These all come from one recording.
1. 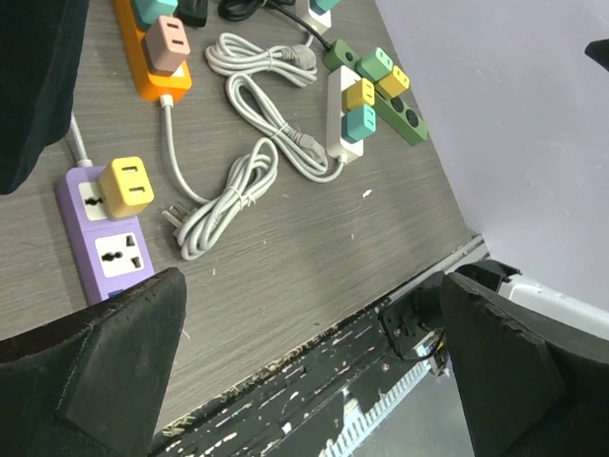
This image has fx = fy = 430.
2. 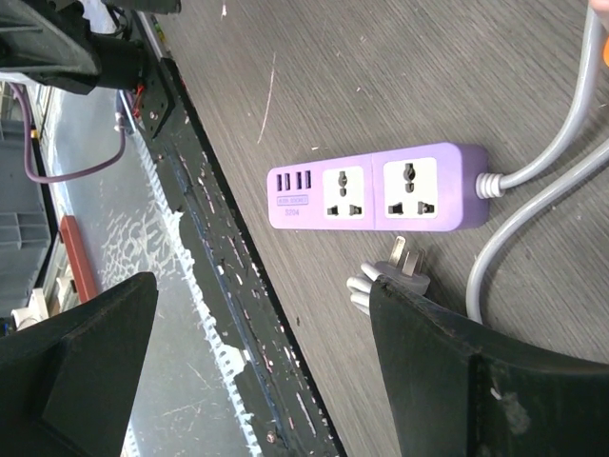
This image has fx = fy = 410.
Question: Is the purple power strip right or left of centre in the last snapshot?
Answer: Right.

